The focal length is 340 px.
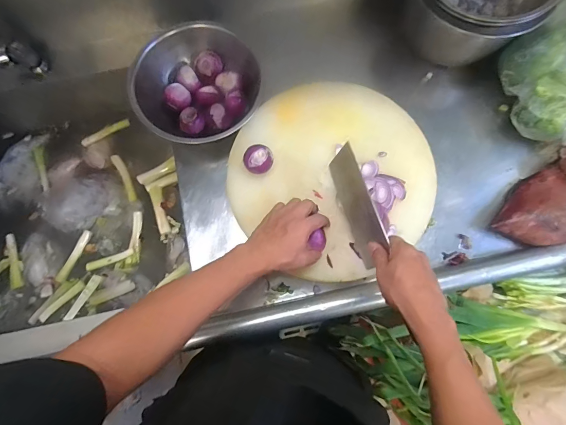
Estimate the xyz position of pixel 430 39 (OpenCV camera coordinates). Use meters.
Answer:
(0.317, -0.371, 0.721)

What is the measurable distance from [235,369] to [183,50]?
595 millimetres

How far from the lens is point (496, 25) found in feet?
1.95

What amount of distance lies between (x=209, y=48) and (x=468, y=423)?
0.72m

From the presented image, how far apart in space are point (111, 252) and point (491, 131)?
34.82 inches

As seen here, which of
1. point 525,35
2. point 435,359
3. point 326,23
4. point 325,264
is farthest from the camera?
point 326,23

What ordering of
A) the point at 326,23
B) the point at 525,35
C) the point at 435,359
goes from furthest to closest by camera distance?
1. the point at 326,23
2. the point at 525,35
3. the point at 435,359

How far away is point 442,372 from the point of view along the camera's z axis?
356 millimetres

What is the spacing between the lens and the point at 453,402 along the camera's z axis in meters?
0.34

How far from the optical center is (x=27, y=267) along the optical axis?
2.532ft

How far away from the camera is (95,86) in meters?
0.79

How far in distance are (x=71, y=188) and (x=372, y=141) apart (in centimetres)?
71.5

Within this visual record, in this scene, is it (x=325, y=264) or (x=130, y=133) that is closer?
(x=325, y=264)

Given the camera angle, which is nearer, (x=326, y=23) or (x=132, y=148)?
(x=326, y=23)

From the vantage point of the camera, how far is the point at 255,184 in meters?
0.59

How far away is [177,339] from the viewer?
0.39 metres

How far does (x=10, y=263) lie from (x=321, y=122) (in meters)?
0.77

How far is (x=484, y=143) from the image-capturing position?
0.70 m

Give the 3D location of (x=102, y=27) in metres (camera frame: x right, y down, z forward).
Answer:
(-0.372, -0.380, 0.691)

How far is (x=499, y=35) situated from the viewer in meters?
0.61

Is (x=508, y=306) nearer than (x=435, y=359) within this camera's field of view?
No

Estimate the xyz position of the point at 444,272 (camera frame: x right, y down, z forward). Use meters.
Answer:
(0.295, 0.110, 0.612)

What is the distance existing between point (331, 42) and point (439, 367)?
2.424ft
